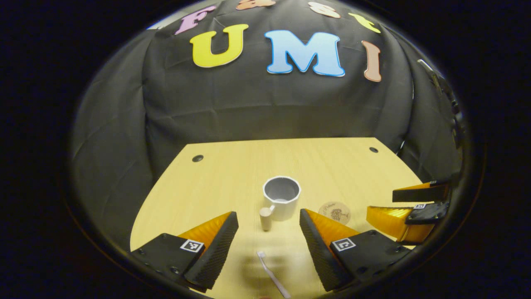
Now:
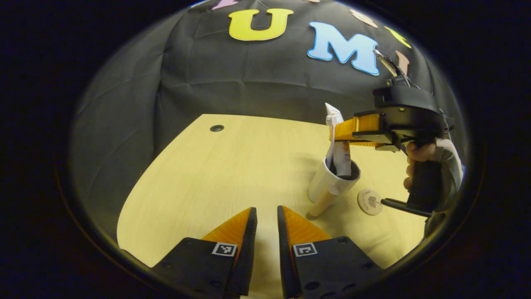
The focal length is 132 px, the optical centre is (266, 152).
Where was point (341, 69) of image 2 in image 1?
[303, 78]
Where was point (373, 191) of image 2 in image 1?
[340, 203]
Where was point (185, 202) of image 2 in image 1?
[173, 221]
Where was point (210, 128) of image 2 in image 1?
[193, 159]
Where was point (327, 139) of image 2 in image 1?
[297, 154]
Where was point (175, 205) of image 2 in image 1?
[166, 223]
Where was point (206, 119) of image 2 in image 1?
[189, 150]
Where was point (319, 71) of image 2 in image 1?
[282, 86]
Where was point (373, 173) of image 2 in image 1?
[347, 182]
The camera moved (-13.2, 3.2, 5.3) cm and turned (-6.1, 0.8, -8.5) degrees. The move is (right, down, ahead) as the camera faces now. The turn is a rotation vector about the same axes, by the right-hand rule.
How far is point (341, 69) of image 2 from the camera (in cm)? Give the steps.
Match in image 1: (303, 78)
Lens distortion: too large to triangulate
Estimated depth ≈ 45.2 cm
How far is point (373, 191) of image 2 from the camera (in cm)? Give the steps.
Match in image 1: (340, 203)
Lens distortion: too large to triangulate
Estimated depth ≈ 30.0 cm
